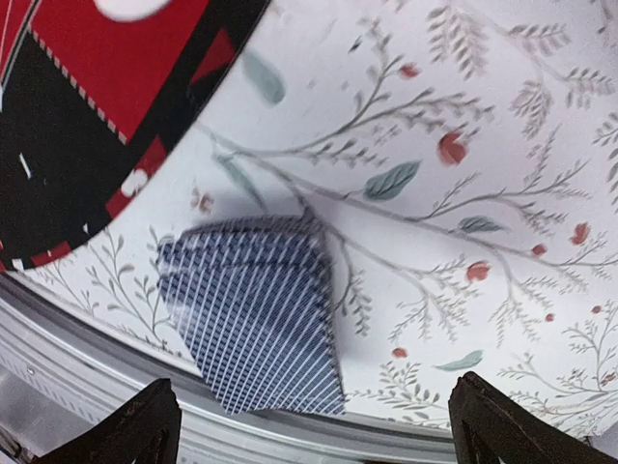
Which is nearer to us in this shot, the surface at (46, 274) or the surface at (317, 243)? The surface at (317, 243)
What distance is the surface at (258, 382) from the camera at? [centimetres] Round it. 13 cm
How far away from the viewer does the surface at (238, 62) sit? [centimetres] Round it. 10 cm
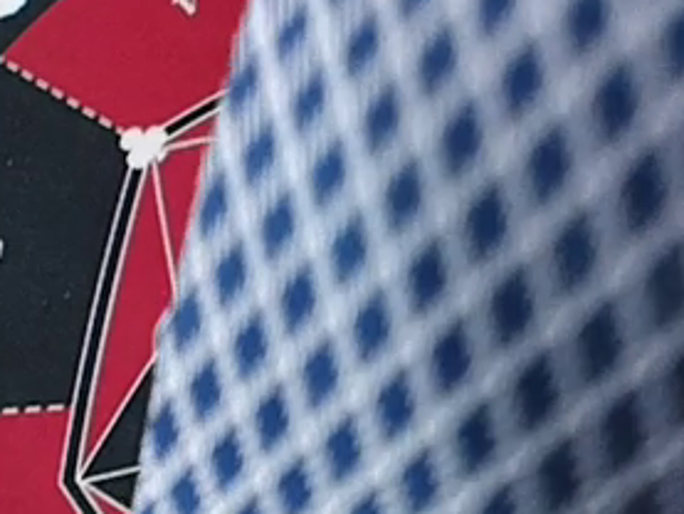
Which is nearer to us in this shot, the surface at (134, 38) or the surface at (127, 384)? The surface at (127, 384)
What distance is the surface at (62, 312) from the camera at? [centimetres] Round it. 26 cm
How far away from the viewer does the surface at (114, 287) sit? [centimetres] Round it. 26 cm
